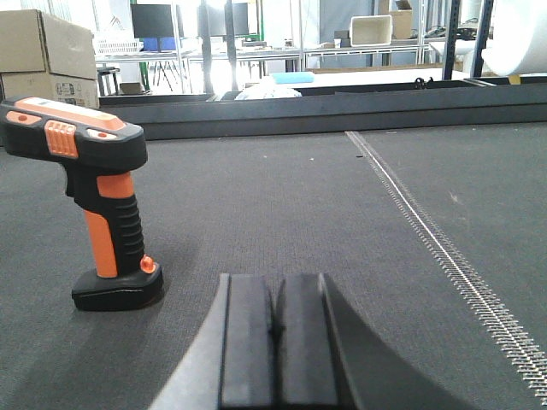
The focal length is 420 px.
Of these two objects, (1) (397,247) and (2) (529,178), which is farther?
(2) (529,178)

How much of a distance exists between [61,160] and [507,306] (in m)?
0.370

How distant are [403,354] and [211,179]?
0.453 m

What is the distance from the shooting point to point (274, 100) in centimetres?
93.9

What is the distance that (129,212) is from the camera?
0.353 meters

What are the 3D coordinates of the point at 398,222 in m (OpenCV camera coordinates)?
(0.150, 0.038, 0.507)

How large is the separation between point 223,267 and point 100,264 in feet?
0.386

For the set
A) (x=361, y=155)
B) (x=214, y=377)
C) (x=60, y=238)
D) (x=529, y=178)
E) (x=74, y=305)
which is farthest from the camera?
(x=361, y=155)

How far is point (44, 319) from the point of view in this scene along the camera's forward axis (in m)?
0.365

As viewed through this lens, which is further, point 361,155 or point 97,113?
point 361,155

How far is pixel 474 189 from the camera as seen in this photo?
59.5 centimetres

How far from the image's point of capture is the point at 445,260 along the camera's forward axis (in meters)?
0.422

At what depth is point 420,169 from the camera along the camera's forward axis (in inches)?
26.91

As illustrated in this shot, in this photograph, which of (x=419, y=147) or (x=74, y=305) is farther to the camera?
(x=419, y=147)

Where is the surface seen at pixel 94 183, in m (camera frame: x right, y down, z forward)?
(-0.141, -0.006, 0.337)

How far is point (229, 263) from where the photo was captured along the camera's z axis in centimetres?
43.6

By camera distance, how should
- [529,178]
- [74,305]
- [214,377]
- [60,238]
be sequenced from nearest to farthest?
[214,377] → [74,305] → [60,238] → [529,178]

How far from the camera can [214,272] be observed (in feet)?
1.379

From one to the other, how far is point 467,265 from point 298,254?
6.47 inches

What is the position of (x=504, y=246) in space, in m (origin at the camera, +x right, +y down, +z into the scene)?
(0.240, 0.058, 0.443)

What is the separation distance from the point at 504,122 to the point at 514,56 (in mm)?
557

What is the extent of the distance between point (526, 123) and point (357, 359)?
3.319 feet

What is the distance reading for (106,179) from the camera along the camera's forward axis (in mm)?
337
